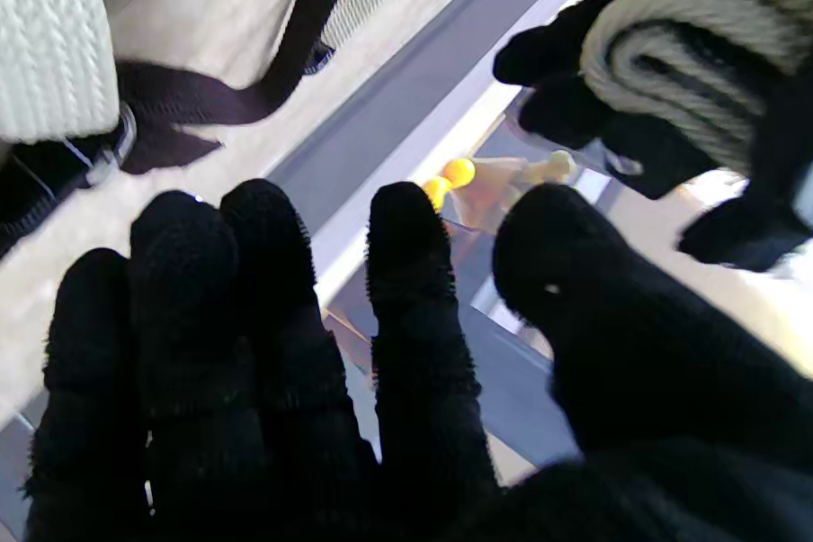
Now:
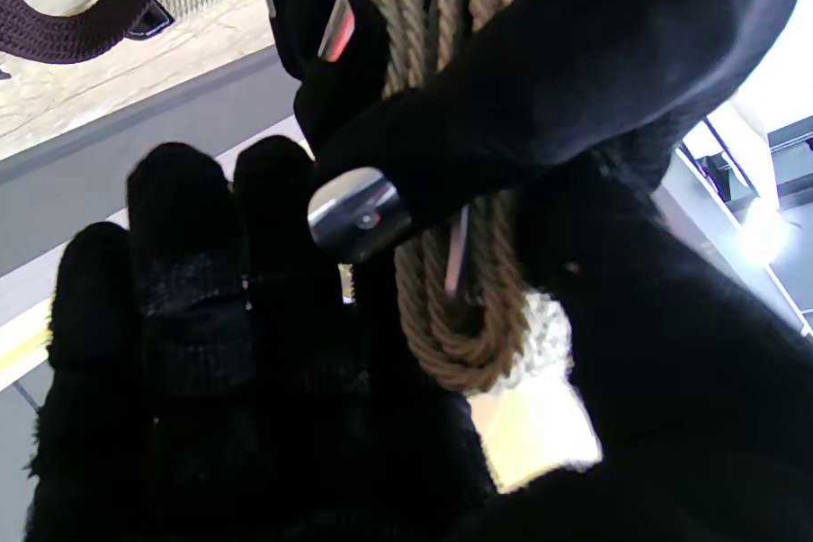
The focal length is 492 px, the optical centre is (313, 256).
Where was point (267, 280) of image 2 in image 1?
moved
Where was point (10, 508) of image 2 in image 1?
hidden
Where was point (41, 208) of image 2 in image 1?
hidden
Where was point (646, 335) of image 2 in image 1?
on the gripper
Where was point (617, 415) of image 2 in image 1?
on the gripper
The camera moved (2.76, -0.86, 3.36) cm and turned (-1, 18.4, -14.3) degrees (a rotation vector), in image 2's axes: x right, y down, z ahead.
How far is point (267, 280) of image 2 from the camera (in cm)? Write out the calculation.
Match in image 1: it moved, so can't triangulate
Depth ≈ 9.3 cm
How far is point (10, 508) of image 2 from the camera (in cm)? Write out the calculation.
Match in image 1: hidden, so can't triangulate
Depth ≈ 30.9 cm
